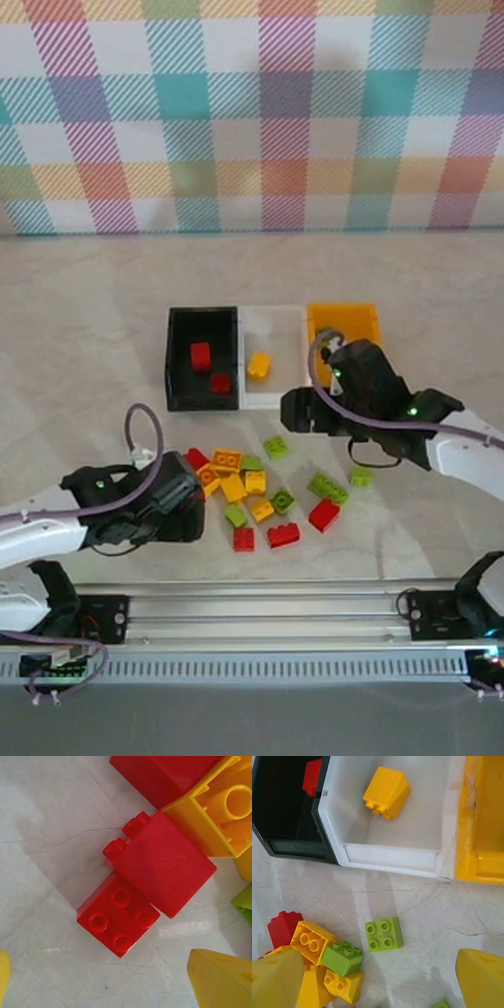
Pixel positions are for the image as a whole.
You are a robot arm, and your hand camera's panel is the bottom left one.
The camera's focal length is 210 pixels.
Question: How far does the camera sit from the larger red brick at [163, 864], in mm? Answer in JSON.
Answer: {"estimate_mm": 90}

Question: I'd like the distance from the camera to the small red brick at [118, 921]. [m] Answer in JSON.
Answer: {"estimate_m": 0.102}

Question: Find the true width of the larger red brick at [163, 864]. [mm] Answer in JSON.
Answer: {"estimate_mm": 31}

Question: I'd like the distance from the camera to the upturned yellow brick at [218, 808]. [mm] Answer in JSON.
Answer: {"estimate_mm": 81}

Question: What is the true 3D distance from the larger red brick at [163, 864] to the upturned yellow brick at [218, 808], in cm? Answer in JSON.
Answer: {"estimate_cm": 3.0}

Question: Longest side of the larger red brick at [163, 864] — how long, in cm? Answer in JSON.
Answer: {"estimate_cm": 4.4}

